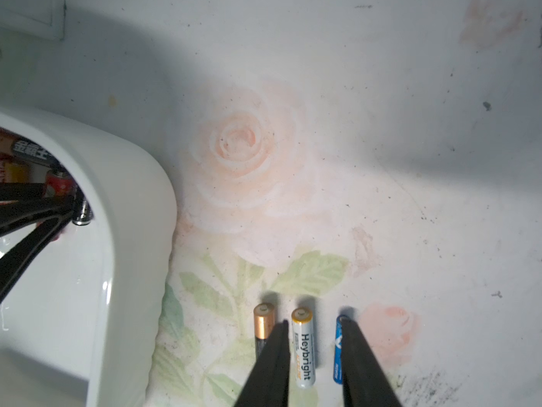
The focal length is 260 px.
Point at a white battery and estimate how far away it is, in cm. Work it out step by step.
Pixel: (303, 342)
Opposite edges: (302, 307), (306, 387)
Apparent size = sqrt((306 - 302)^2 + (387 - 307)^2) = 80 px
Physical size ≈ 5.1 cm
Depth = focal length * physical size / apparent size = 260 * 5.1 / 80 = 16.6 cm
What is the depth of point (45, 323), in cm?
20.9
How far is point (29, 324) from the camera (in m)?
0.21
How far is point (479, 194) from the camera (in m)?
0.15
